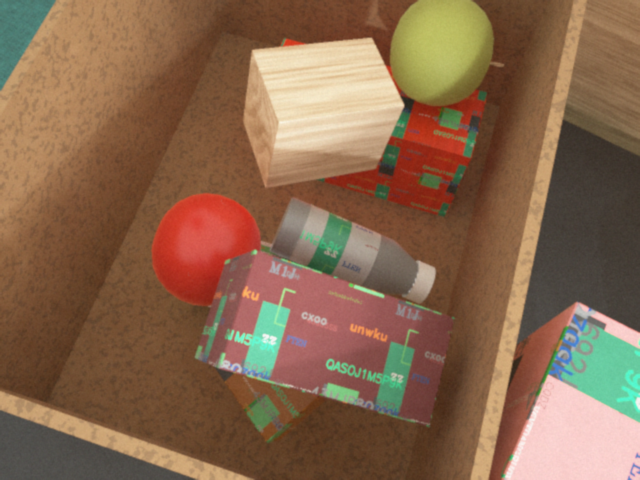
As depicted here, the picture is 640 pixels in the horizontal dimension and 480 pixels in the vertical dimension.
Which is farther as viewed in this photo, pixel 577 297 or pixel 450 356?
pixel 577 297

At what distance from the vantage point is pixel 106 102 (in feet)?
1.466

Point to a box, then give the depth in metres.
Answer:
(325, 337), 0.328 metres

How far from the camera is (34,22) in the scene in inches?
71.16

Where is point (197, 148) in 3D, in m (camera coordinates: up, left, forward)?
(0.085, 0.114, 0.581)

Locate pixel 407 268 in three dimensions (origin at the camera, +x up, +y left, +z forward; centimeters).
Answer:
(-2.1, -6.4, 45.8)

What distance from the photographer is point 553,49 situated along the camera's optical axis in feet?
1.288

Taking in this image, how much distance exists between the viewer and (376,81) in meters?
0.406

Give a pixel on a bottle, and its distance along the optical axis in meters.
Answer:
(350, 252), 0.447 meters

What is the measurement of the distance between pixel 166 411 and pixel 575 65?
1.560 feet

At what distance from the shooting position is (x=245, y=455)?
48.1 centimetres

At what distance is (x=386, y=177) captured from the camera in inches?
20.69

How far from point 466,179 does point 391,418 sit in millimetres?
226

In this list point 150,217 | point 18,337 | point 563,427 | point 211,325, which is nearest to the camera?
point 563,427

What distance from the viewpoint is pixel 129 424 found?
489mm

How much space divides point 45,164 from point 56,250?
0.072 m

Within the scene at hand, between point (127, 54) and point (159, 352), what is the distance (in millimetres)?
234

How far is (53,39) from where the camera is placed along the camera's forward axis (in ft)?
1.200

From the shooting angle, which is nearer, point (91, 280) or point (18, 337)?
point (18, 337)
